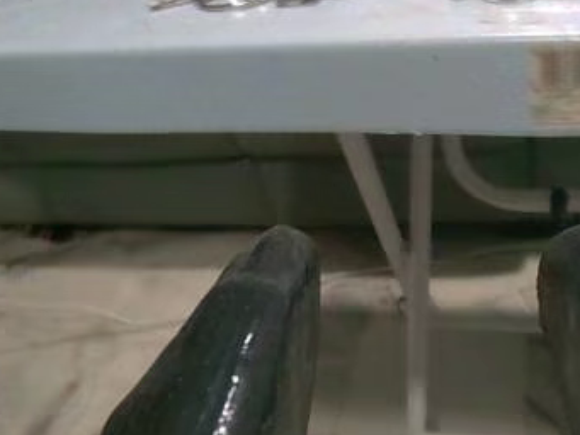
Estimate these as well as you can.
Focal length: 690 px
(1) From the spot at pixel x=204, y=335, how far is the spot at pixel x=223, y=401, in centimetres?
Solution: 0.9 cm
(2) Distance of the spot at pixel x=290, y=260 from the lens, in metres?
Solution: 0.082 m
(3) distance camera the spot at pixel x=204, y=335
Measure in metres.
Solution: 0.070 m
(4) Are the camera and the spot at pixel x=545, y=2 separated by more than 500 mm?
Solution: no
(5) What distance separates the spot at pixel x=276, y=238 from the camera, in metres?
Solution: 0.091 m
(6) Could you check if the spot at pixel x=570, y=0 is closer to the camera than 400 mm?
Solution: yes
